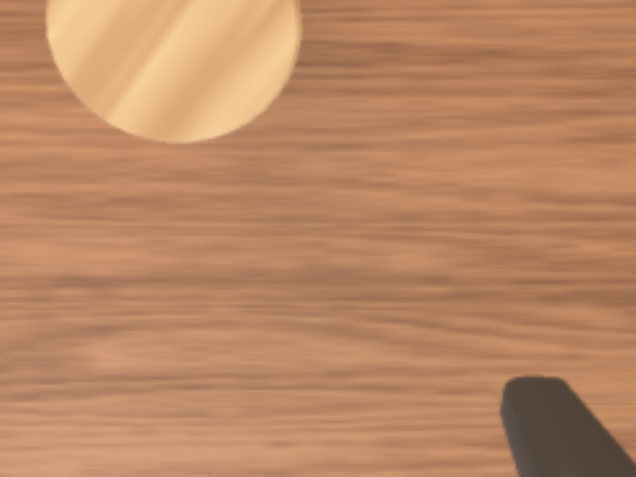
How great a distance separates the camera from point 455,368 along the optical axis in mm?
328

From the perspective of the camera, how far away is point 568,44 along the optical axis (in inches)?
10.55

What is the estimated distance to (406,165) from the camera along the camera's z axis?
286 millimetres

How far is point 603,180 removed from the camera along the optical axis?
292 millimetres

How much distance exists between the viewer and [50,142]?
0.275 meters

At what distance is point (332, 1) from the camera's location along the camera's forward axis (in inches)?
10.14

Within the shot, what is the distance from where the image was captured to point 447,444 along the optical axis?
1.135 feet
